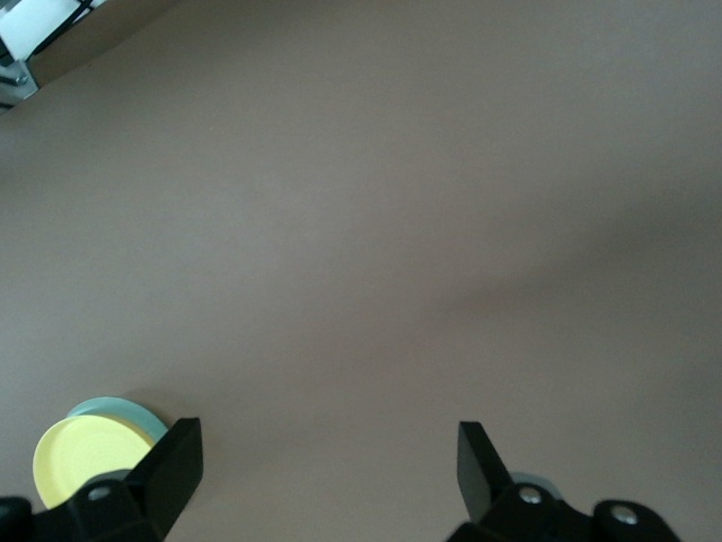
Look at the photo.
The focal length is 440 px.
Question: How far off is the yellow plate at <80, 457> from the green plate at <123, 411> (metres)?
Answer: around 0.087 metres

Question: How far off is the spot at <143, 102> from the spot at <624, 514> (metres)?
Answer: around 0.573 metres

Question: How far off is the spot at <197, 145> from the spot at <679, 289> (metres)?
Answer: around 0.552 metres

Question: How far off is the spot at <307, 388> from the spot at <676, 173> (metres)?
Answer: around 0.466 metres

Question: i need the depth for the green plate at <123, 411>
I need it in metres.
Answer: around 0.570 metres

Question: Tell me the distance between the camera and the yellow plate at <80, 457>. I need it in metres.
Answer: around 0.574 metres

